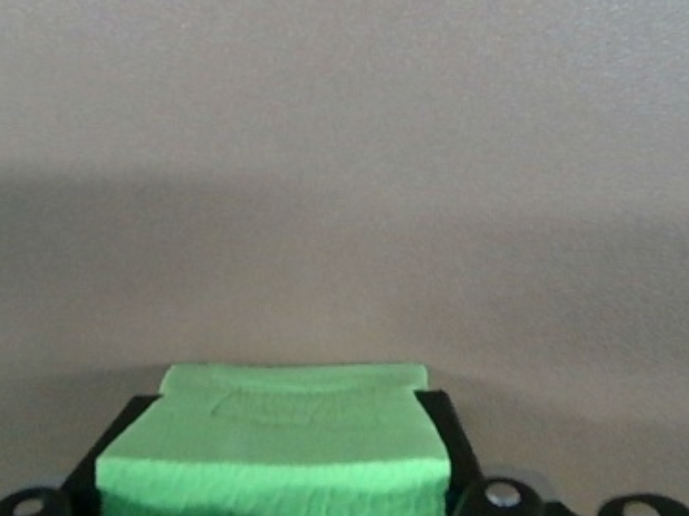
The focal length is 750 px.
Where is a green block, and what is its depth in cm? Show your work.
Location: (263, 488)
Endpoints: (98, 486), (446, 486)
Size in the image = 446 - 98 = 348 px
Real size ~ 5.6 cm
Depth = focal length * real size / size in the image = 750 * 5.6 / 348 = 12.1 cm
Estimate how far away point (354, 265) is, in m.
0.172
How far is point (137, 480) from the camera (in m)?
0.118
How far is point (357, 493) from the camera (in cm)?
11.6
